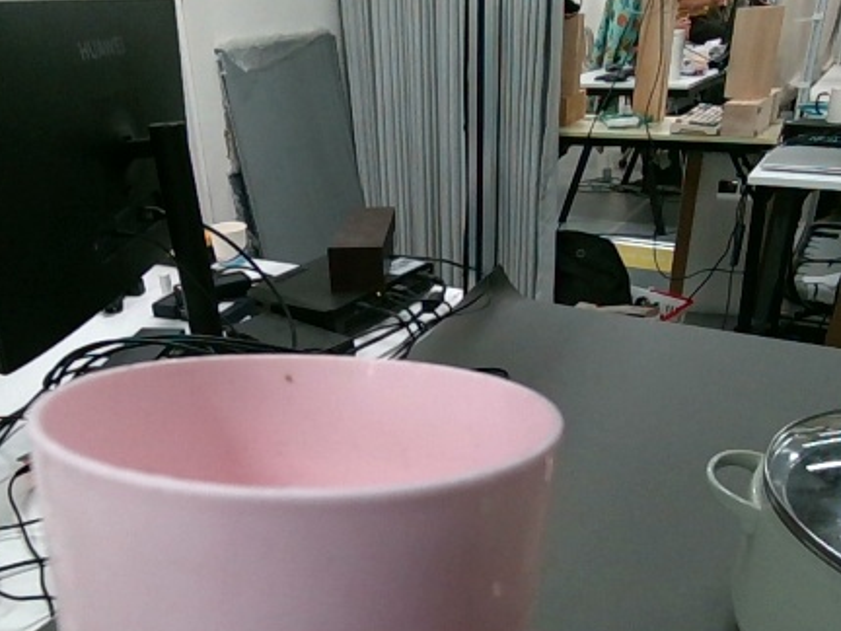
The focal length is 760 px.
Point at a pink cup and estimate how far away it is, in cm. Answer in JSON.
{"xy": [296, 538], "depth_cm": 9.5}
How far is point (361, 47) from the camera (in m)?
2.38
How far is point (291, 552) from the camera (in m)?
0.10
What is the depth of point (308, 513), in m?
0.09
